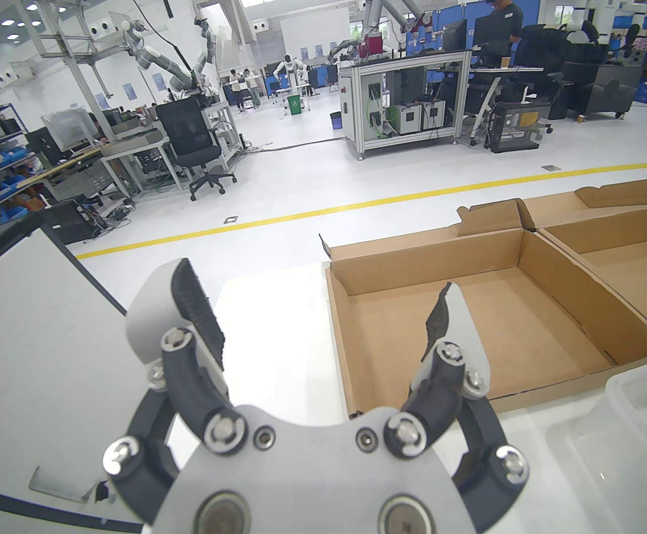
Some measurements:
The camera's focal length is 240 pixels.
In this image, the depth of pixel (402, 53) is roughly two hundred seventy-three centimetres.
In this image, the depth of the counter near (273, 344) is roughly thirty-six centimetres.
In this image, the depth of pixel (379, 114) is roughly two hundred seventy centimetres.
